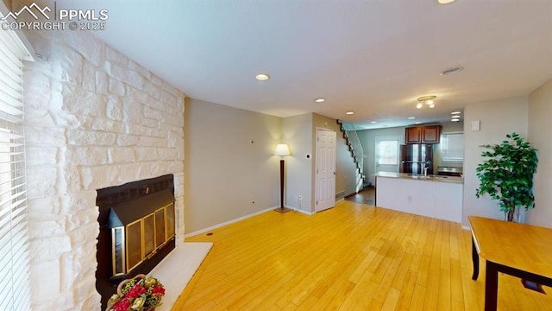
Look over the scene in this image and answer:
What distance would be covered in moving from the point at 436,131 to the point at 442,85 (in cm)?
403

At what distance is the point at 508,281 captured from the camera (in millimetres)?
2016

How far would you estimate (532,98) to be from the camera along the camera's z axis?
8.88 ft

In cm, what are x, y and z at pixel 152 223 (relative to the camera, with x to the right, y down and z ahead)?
(-138, 75, 203)

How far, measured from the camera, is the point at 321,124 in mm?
4477

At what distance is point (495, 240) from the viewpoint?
4.99ft

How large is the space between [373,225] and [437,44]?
3139 mm

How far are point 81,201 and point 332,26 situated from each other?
7.27ft

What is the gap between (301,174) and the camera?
440 cm

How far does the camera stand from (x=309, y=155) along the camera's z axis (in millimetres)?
4242

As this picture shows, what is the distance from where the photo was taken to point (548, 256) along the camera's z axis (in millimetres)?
1292

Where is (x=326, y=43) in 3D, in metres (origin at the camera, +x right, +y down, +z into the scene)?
(0.42, -0.93, 1.51)

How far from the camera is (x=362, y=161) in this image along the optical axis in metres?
7.16

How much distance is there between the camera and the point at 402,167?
6.17 m

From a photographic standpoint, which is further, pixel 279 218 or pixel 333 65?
pixel 279 218

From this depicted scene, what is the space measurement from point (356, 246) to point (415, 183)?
258cm

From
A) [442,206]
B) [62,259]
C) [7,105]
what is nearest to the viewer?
[7,105]

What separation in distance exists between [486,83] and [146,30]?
3883mm

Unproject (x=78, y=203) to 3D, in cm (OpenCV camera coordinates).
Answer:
(-142, 34, 130)

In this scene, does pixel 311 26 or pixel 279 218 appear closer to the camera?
pixel 311 26

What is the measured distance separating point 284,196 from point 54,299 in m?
3.92

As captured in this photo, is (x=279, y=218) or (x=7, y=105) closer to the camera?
(x=7, y=105)

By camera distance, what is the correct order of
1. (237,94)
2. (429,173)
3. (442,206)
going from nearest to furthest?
(237,94), (442,206), (429,173)
